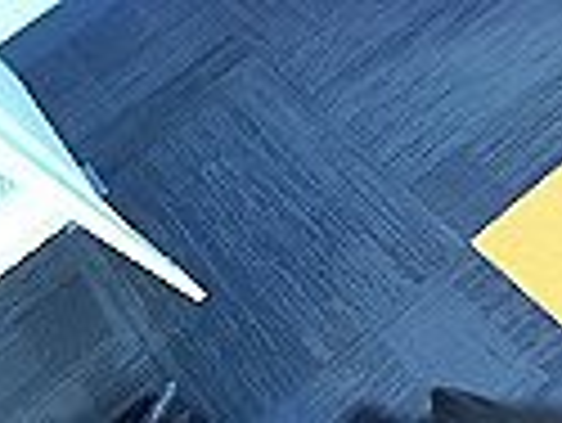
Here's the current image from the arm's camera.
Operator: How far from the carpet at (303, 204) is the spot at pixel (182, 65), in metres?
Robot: Around 0.52 metres, point to point.
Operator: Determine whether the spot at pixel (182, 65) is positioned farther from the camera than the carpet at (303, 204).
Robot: Yes.
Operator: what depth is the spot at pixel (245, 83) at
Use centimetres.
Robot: That's 99 centimetres.
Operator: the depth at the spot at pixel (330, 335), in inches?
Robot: Roughly 30 inches from the viewpoint.
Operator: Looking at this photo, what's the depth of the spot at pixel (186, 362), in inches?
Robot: Close to 30 inches.
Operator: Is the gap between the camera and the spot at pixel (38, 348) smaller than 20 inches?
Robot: No.
